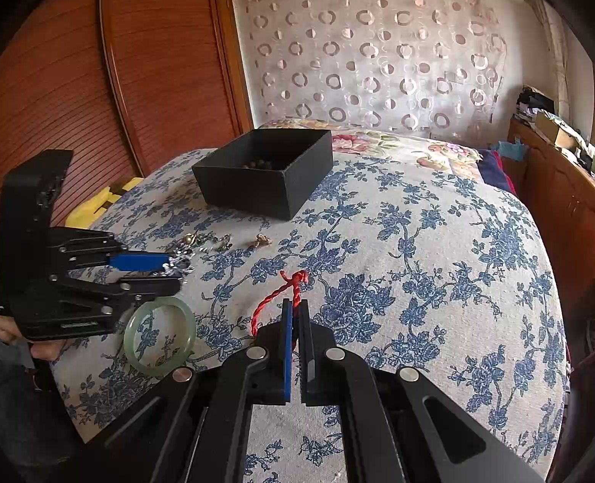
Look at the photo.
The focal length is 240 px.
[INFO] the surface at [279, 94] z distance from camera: 1.976 meters
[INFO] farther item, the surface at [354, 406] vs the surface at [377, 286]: the surface at [377, 286]
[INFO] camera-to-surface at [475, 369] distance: 0.106 meters
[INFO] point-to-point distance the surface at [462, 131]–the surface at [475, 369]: 2.165 meters
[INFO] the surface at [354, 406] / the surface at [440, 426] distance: 0.030 meters
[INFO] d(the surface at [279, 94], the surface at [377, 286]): 2.343 meters
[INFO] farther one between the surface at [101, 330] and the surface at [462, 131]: the surface at [462, 131]
